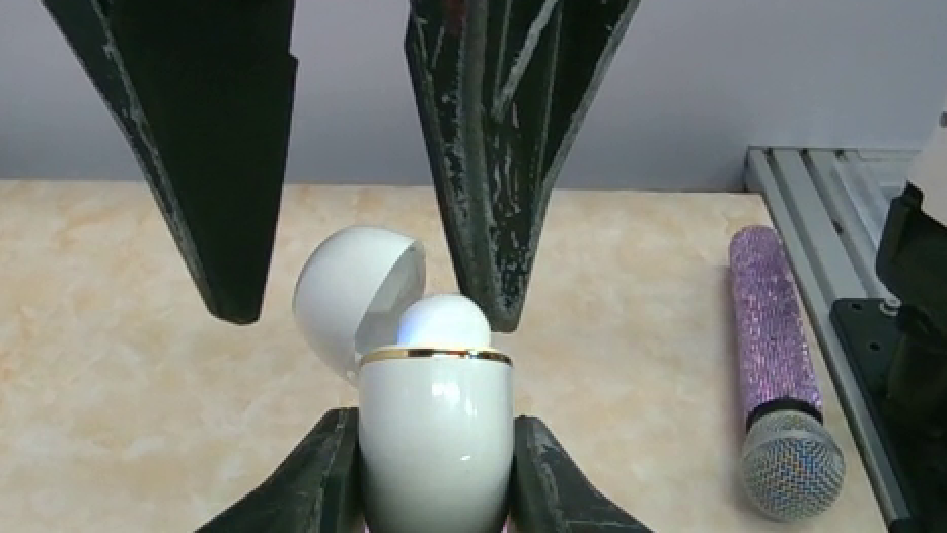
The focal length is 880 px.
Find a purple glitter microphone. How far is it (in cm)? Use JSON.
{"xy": [783, 369], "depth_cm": 49.1}
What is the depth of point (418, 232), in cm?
67.6
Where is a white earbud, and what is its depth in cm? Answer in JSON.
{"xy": [445, 323], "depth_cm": 12.3}
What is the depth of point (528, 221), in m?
0.16
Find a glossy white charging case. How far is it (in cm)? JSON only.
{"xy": [434, 469], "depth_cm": 11.6}
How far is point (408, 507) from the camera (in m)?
0.12
